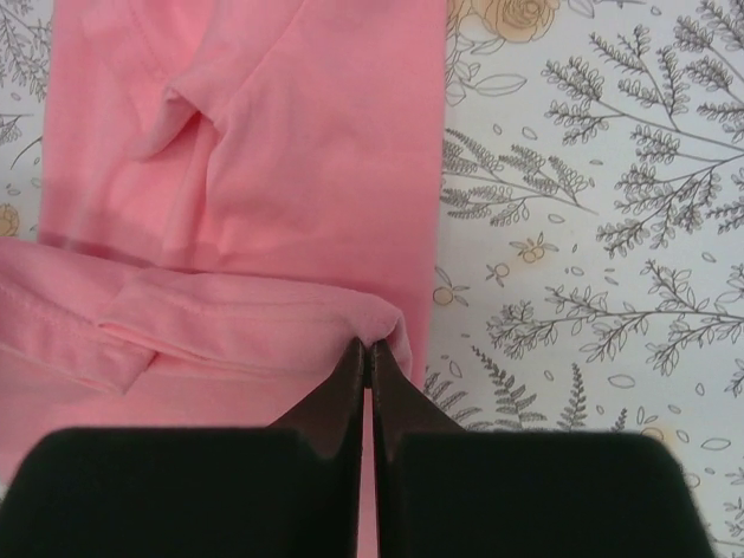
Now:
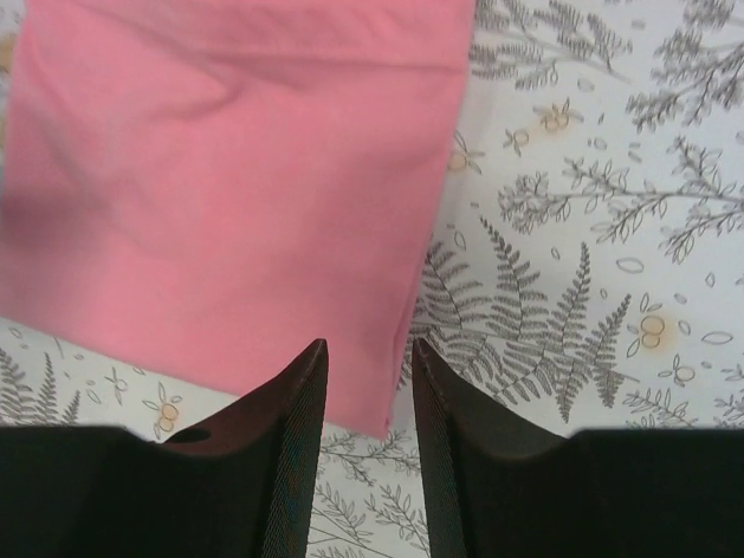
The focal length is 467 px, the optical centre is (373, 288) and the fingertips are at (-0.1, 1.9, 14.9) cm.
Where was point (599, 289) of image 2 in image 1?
[595, 405]
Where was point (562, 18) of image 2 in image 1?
[525, 160]
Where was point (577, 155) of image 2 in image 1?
[557, 283]
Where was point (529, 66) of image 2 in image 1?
[501, 205]
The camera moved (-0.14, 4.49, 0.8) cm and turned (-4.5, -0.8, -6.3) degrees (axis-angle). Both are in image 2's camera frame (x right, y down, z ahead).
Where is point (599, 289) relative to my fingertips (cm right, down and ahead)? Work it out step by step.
Match in image 1: (595, 405)
Lens distortion: small
Corrected for the turn = (595, 405) rotated by (4.5, 0.8, 6.3) degrees = (587, 391)
Parallax in y = 391 − 289 = 102 px
Pixels from centre = 391 − 288 = 103 px
Depth = (focal length × move down − pixels from centre × move ahead) ÷ parallax = (467 × 4.49 − 103 × 0.8) ÷ 102 = (2096.83 − 82.4) ÷ 102 = 2014.43 ÷ 102 = 19.7 cm
Right of the camera = (x − centre x) × depth ÷ focal length = (599 − 373) × 19.7 ÷ 467 = 9.5 cm
Down from the camera = (y − centre y) × depth ÷ focal length = (289 − 288) × 19.7 ÷ 467 = 0.0 cm
Offset = (right, down, depth) − fingertips = (9.5, 0.0, 19.7) − (-0.1, 1.9, 14.9) = (9.6, -1.9, 4.8) cm
Is that point where the fingertips would close? no
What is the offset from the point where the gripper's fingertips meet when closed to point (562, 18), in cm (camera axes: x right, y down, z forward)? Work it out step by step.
Match in image 1: (525, 160)
Lens distortion: small
Corrected for the turn = (525, 160) rotated by (4.5, 0.8, 6.3) degrees = (552, 137)
Parallax in y = 137 − 18 = 119 px
Pixels from centre = 137 − 288 = -151 px
Depth = (focal length × move down − pixels from centre × move ahead) ÷ parallax = (467 × 4.49 − (-151) × 0.8) ÷ 119 = (2096.83 − (-120.8)) ÷ 119 = 2217.63 ÷ 119 = 18.6 cm
Right of the camera ≈ 7.7 cm
Down from the camera ≈ -10.9 cm
Offset = (right, down, depth) − fingertips = (7.7, -10.9, 18.6) − (-0.1, 1.9, 14.9) = (7.8, -12.8, 3.7) cm
Is that point where the fingertips would close? no
